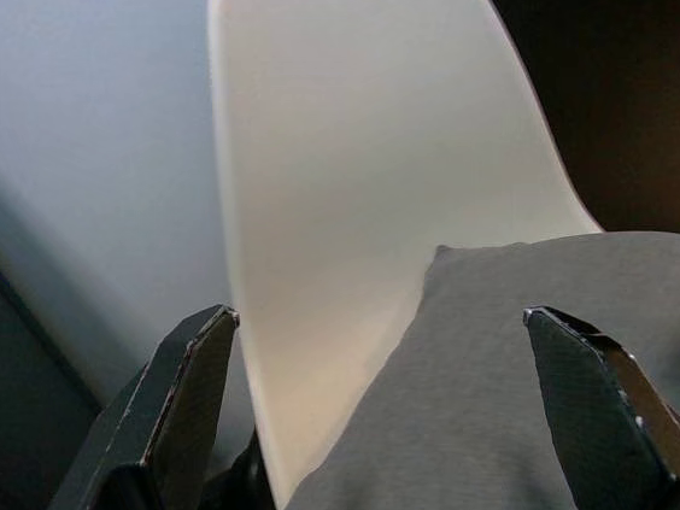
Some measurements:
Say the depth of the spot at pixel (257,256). That's 15.5 in.
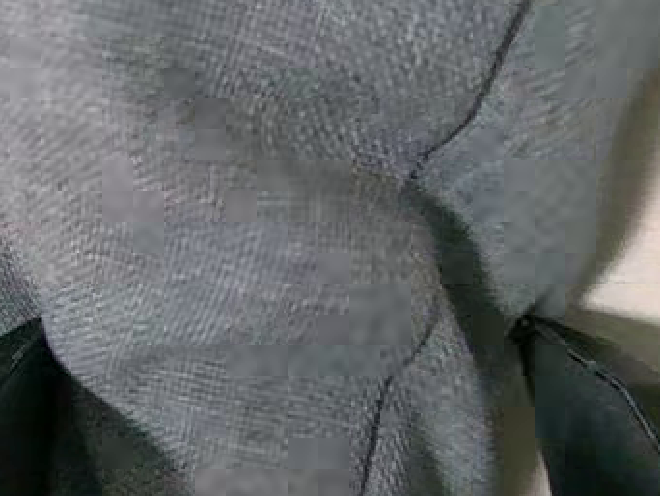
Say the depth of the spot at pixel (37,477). That's 3.4 in.
